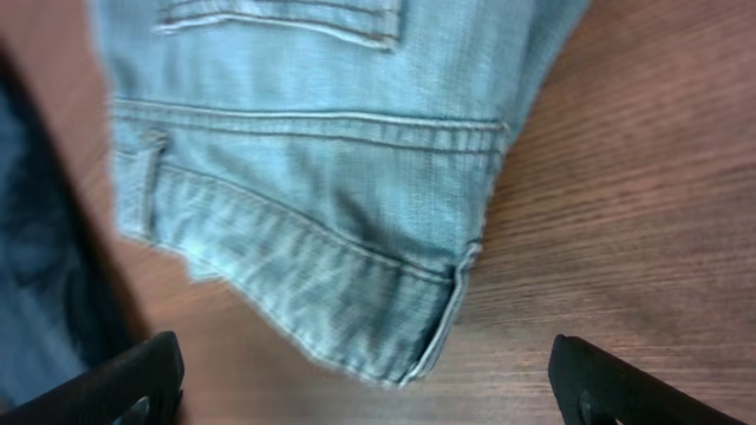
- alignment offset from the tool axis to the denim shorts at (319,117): Left 0.8 inches and up 1.8 inches
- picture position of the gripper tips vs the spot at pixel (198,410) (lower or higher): Higher
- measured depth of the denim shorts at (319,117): 5.4 inches
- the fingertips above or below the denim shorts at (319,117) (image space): Below
